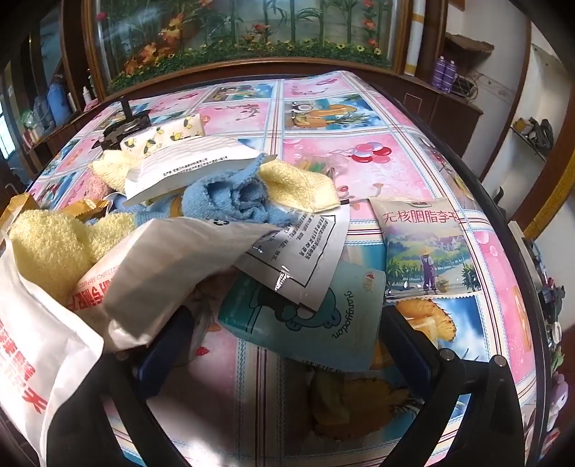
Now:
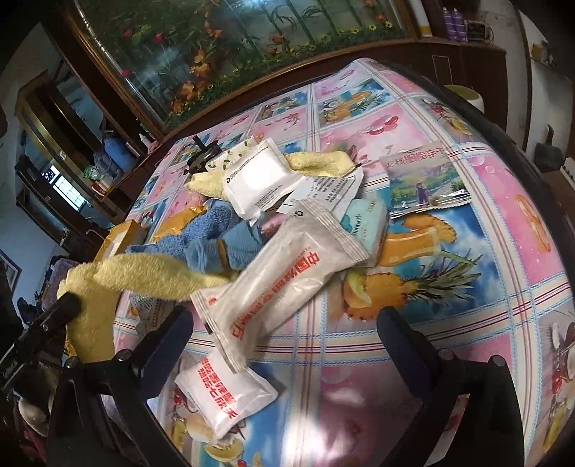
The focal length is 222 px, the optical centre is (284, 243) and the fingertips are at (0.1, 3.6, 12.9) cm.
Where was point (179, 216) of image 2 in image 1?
[70, 208]
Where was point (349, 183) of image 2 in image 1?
[328, 227]
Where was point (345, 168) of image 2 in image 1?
[325, 202]
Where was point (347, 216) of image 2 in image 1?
[332, 292]
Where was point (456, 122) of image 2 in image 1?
[459, 180]
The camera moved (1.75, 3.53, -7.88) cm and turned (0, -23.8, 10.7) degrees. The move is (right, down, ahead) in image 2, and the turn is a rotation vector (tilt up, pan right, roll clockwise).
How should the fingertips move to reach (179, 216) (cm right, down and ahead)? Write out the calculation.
Same point in image 1: (70, 208)
Lens distortion: too large to triangulate
Estimated depth ≈ 26.7 cm
Right of the camera ≈ -13.9 cm
Down from the camera ≈ -3.5 cm
Offset = (right, down, depth) - fingertips = (-13.9, -3.5, 26.7) - (0.1, 3.6, 12.9) = (-14.0, -7.1, 13.8) cm
If I closed now, would that point be between the fingertips? no
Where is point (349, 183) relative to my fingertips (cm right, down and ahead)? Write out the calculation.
Same point in image 1: (328, 227)
Lens distortion: small
Without the rotation = (328, 227) rotated by (0, 23.8, -10.7) degrees = (434, 205)
Disparity in x = 434 - 349 = 85 px
Pixels from centre = 434 - 284 = 150 px
Depth = (focal length * move right - pixels from centre * move ahead) / disparity = (222 * 1.75 - 150 * (-7.88)) / 85 = (388.5 - (-1182)) / 85 = 1570.5 / 85 = 18.5 cm
Right of the camera ≈ 5.7 cm
Down from the camera ≈ -5.3 cm
Offset = (right, down, depth) - fingertips = (5.7, -5.3, 18.5) - (0.1, 3.6, 12.9) = (5.6, -8.9, 5.6) cm
If I closed now, would that point be between the fingertips? no
